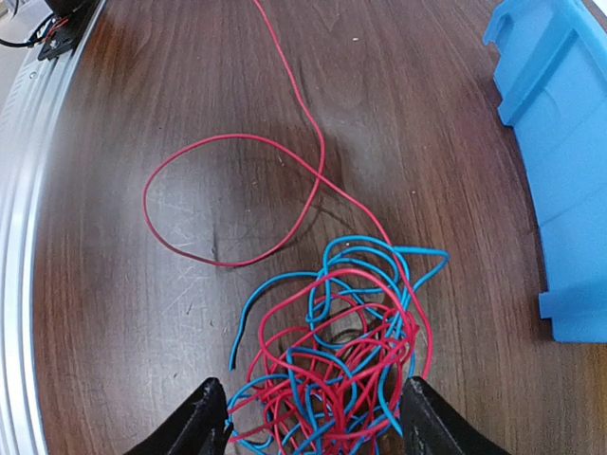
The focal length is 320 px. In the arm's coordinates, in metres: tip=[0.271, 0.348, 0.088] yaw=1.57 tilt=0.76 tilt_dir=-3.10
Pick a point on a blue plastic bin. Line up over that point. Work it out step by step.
Blue plastic bin: at (551, 71)
Where the gripper would land: (318, 377)
Gap right in the picture ≈ 0.144 m
Gap up in the picture ≈ 0.149 m
Picture right, in the arm's axes = (cos(yaw), sin(yaw)) = (cos(1.57), sin(1.57)) = (0.001, 1.000)
Picture up, in the arm's axes = (-sin(yaw), cos(yaw)) = (-1.000, 0.001)
Move = gap right × picture right + gap up × picture up = 0.144 × (0.001, 1.000) + 0.149 × (-1.000, 0.001) = (-0.149, 0.144) m
New position = tip + move = (0.271, 0.348) + (-0.149, 0.144) = (0.122, 0.492) m
Length of the move = √((-0.149)² + 0.144²) = 0.207 m
Lined up already (within 0.02 m)? 0.207 ≥ 0.02, so no
